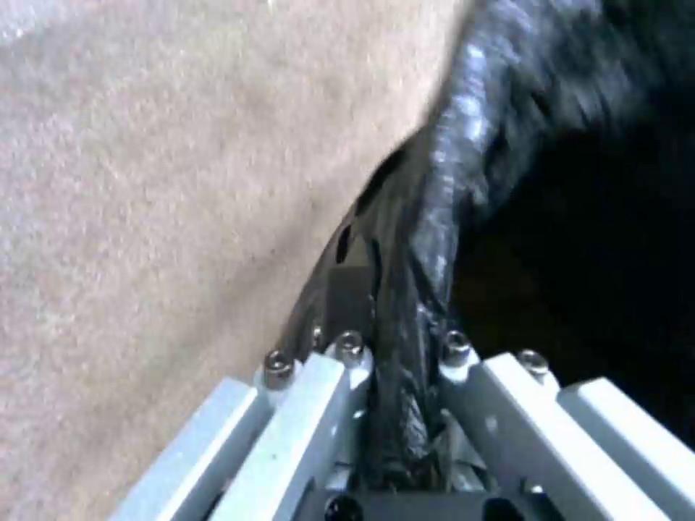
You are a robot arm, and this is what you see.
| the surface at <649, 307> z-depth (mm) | 208 |
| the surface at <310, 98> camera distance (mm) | 385 |
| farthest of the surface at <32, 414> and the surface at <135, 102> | surface at <135, 102> |
